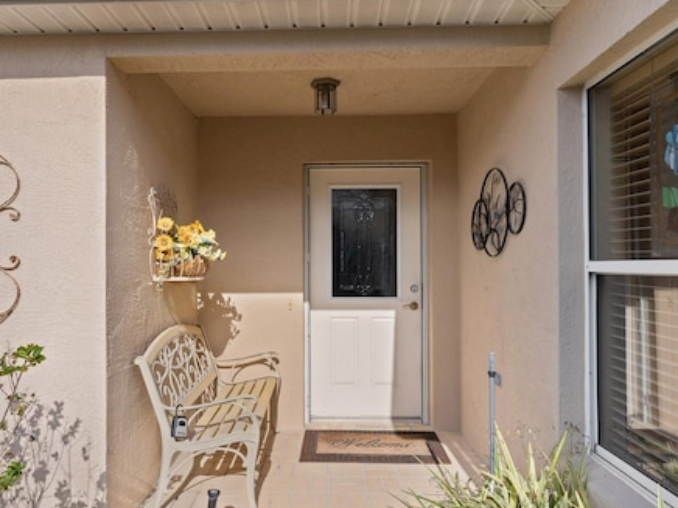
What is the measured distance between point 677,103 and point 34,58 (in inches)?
103

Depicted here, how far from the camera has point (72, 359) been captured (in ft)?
6.84

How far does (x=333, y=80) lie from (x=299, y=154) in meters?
0.89

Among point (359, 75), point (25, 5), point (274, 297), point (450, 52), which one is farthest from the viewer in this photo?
point (274, 297)

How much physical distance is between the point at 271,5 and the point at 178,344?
1.90 meters

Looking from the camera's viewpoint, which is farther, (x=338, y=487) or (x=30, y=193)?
(x=338, y=487)

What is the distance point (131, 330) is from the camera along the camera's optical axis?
2339 millimetres

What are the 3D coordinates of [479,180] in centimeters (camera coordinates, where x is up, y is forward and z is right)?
(47, 318, 92)

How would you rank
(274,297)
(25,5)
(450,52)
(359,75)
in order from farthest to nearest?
(274,297) → (359,75) → (450,52) → (25,5)

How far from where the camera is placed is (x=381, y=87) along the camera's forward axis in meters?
3.10

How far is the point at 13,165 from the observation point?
2.12 m

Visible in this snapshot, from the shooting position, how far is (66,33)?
2153 mm

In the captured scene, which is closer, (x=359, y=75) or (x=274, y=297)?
(x=359, y=75)

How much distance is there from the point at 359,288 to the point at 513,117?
1.71m

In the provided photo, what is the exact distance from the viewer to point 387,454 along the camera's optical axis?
3.14m

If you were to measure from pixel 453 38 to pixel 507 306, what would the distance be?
1.43 meters

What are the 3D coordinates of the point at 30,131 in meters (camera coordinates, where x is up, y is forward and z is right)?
(0.57, 2.14, -1.44)

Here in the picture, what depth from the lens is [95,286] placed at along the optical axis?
2.11m

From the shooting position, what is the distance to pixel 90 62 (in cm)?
217

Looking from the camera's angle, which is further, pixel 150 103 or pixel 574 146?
pixel 150 103

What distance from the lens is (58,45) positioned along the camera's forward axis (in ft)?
7.08

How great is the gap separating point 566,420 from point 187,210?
265 centimetres

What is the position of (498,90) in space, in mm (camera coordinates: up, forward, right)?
(952, 2865, 928)
